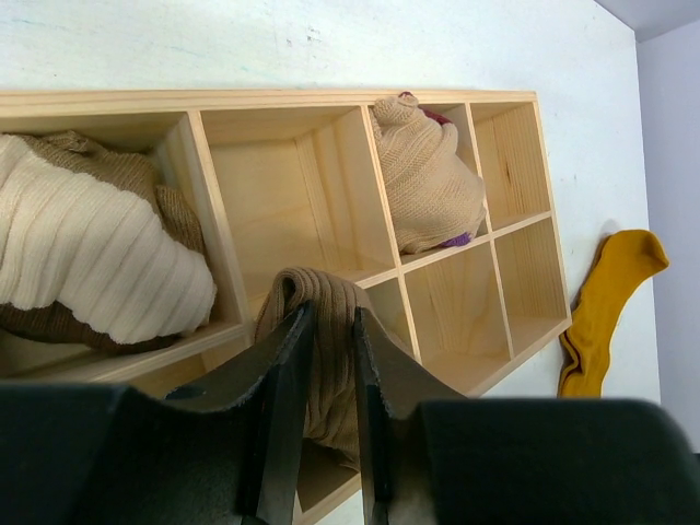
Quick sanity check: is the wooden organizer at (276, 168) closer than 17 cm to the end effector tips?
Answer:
yes
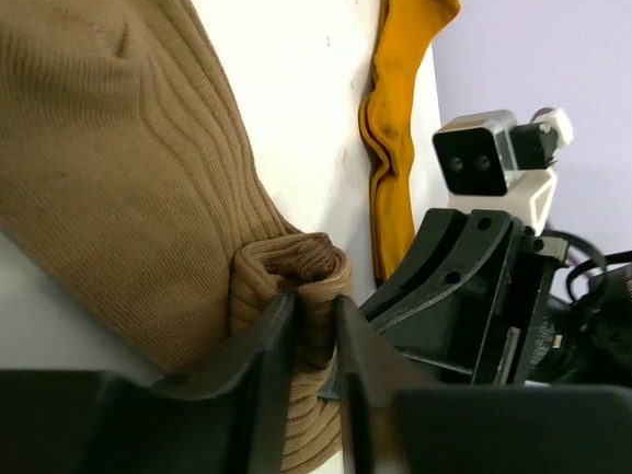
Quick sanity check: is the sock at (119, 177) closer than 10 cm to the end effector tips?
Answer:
yes
